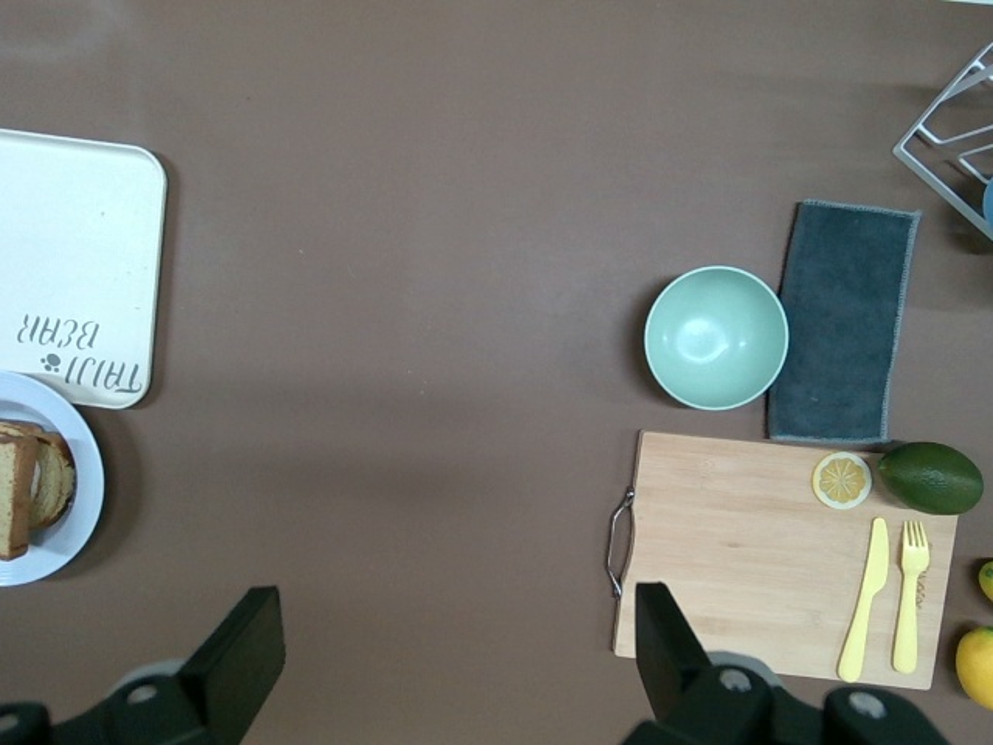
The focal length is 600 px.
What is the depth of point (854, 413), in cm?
60.2
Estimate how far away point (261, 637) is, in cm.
13.6
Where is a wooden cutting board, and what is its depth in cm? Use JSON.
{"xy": [761, 536], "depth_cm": 60.2}
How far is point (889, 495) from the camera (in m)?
0.60
